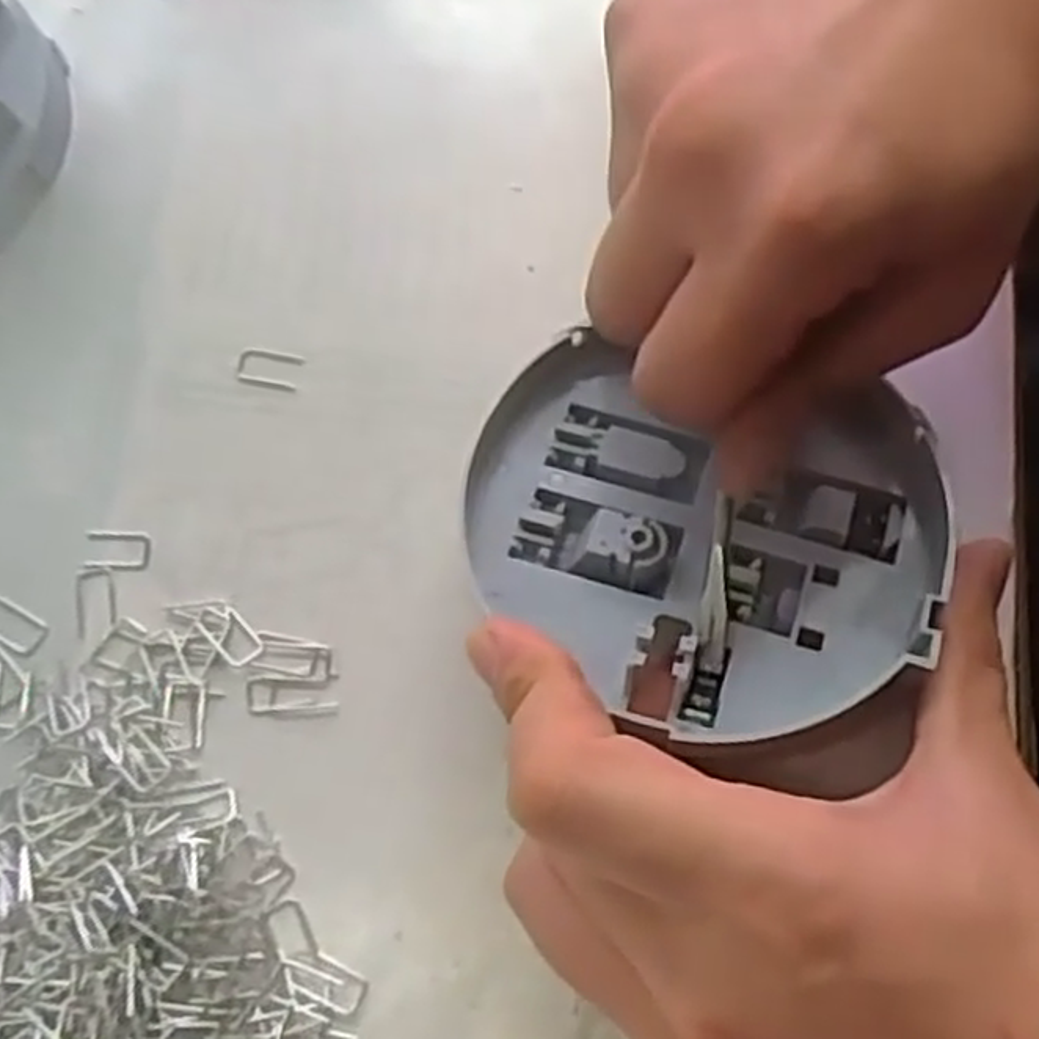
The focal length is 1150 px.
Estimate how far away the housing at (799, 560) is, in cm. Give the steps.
Edges: (463, 533), (952, 533)
Physical size ≈ 10.8 cm
Apparent size = 952 - 463 = 489 px
Distance from the camera = focal length · physical size / apparent size = 1150 · 10.8 / 489 = 25.4 cm
